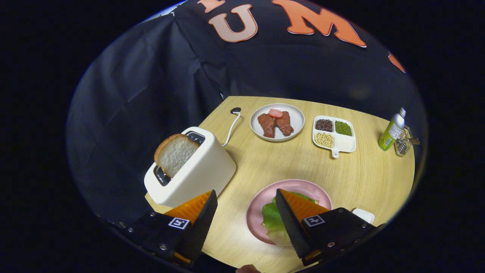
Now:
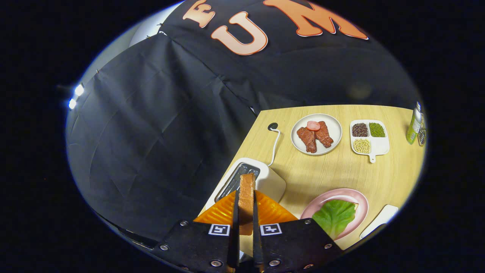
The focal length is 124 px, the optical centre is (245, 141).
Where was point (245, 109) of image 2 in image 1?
[214, 93]
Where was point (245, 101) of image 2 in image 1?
[216, 85]
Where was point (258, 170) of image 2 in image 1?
[203, 138]
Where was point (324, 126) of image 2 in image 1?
[287, 115]
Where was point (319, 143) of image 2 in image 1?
[279, 131]
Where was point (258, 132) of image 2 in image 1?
[220, 114]
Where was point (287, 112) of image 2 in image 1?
[254, 99]
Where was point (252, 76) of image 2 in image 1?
[230, 62]
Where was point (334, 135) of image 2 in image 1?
[296, 125]
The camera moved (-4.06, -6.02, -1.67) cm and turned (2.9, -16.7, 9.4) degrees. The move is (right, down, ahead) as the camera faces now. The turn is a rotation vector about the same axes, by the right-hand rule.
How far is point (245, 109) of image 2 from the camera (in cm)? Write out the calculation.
Same point in image 1: (214, 93)
Lens distortion: too large to triangulate
Depth ~ 104.2 cm
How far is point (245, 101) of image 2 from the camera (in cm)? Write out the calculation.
Same point in image 1: (216, 85)
Lens distortion: too large to triangulate
Depth ~ 100.4 cm
